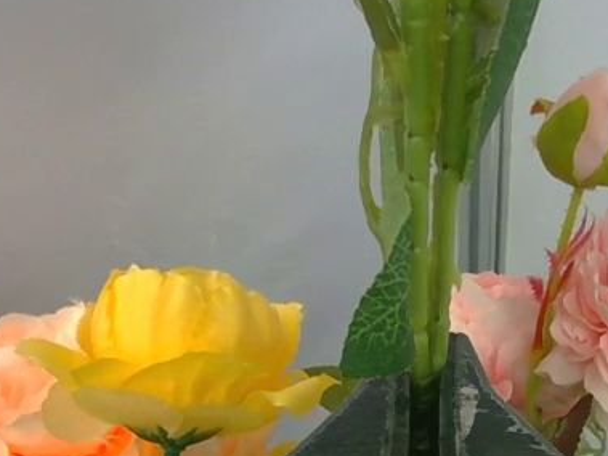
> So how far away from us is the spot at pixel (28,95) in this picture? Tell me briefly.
It's about 10.1 in away.
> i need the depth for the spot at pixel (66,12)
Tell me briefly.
Around 10.1 in.
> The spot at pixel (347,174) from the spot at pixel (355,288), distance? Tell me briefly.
I'd say 3.3 in.
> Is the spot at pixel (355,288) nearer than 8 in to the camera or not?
No.
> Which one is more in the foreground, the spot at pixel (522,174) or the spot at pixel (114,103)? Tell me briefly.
The spot at pixel (114,103), by the look of it.
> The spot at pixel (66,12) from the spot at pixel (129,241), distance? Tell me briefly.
They're about 3.7 in apart.
